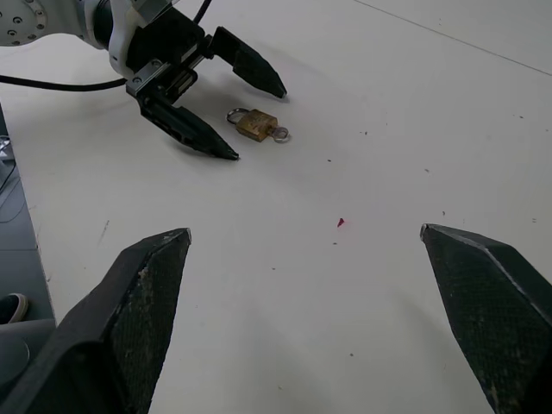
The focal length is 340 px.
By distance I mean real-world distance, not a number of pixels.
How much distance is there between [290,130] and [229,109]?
0.189 ft

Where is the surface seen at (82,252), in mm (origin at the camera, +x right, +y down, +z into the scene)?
(-117, 28, 210)

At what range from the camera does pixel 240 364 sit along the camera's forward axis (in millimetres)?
151

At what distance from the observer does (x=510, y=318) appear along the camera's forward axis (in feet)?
0.212

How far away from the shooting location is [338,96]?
0.273 meters

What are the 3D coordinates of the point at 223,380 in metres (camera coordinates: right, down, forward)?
(-0.021, 0.075, 0.145)

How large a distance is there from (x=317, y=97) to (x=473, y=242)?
0.722ft

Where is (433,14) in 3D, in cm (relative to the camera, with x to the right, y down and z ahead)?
(16.3, -19.4, 33.9)

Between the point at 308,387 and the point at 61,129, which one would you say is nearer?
the point at 308,387

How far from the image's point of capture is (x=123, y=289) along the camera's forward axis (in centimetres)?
6.4

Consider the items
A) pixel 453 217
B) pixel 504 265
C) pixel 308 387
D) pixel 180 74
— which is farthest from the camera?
pixel 180 74

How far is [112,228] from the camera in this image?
0.713ft

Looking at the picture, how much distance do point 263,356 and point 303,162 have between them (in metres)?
0.129

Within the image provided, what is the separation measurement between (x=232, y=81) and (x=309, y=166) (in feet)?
0.411

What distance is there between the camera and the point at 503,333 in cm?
6.7

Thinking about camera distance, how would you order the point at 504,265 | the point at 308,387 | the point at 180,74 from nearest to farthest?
the point at 504,265, the point at 308,387, the point at 180,74

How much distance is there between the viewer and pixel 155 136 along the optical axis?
263 mm

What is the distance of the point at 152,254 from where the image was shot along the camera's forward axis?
0.075 metres

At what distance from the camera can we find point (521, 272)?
0.218ft

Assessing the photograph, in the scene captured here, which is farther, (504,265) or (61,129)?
(61,129)

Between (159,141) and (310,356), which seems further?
(159,141)

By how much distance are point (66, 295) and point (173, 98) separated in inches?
5.89

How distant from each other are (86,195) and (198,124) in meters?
0.093
